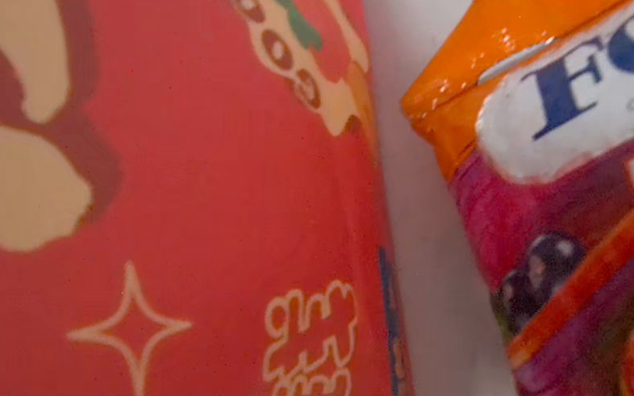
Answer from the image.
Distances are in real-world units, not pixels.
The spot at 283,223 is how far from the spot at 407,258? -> 0.071 m
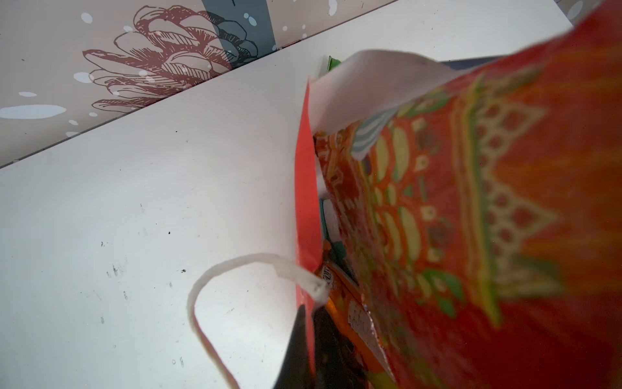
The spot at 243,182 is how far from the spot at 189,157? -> 0.095 m
